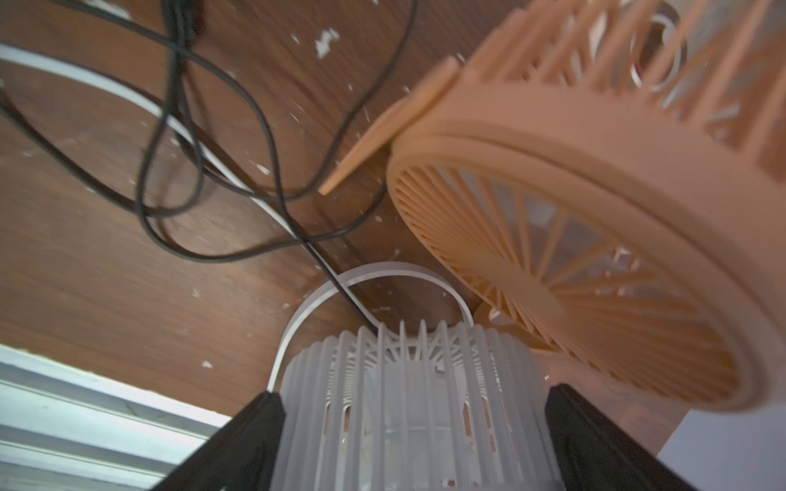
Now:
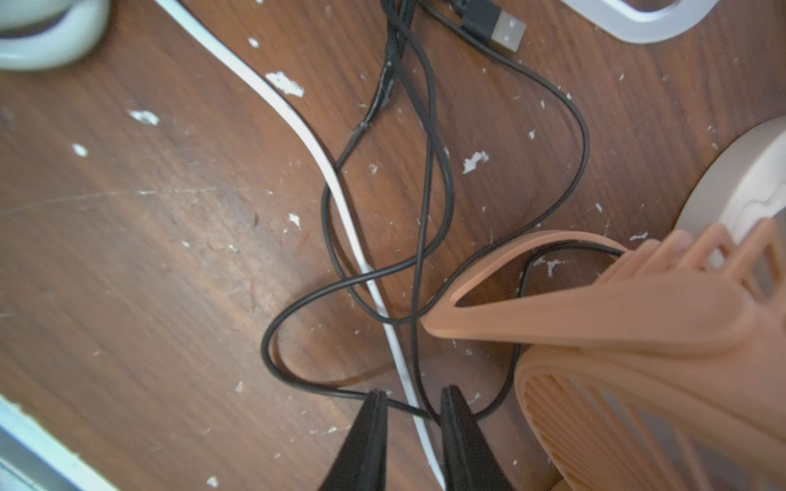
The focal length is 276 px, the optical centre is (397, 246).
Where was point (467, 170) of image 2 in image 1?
[321, 53]
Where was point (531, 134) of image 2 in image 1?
[374, 0]
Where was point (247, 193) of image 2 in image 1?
[124, 129]
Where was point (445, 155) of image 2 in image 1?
[294, 43]
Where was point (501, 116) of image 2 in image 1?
out of view
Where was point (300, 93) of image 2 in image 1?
[127, 16]
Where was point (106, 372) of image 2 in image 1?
[79, 308]
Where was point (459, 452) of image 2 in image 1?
on the gripper
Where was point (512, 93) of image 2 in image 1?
out of view
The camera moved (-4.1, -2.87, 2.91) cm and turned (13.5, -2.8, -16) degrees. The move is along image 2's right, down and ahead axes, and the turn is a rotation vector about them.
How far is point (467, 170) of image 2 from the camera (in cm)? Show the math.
Same point in image 1: (321, 53)
Lens distortion: small, but non-square pixels can throw off triangulation
Estimated depth ≈ 12.6 cm
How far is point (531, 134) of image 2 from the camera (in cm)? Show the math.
Same point in image 1: (374, 0)
Lens distortion: small, but non-square pixels can throw off triangulation
Estimated depth ≈ 13.1 cm
